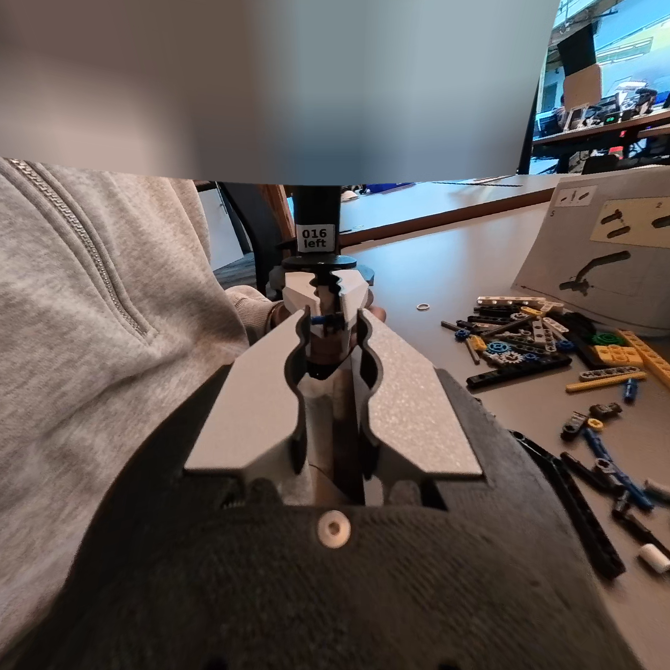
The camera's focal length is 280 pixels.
(1) Is the blue pin @ (321,320) nearer the camera than the instruction booklet @ (598,253) is?
Solution: yes
(2) For this image, determine the depth of the point at (398,556).
Solution: Approximately 4.7 cm.
(3) I'm trying to tell which is farther from the camera, the point at (97,375) or the point at (588,148).
Solution: It would be the point at (588,148).
(4) What distance is the point at (143,544) from the camera at?
Solution: The depth is 5.1 cm.
(5) How far does the point at (631,106) lie from the point of view of this shot?
Solution: Roughly 221.1 cm from the viewpoint.
(6) What's the length of the vector from the blue pin @ (321,320) to the instruction booklet @ (598,253)?
Solution: It comes to 29.5 cm.
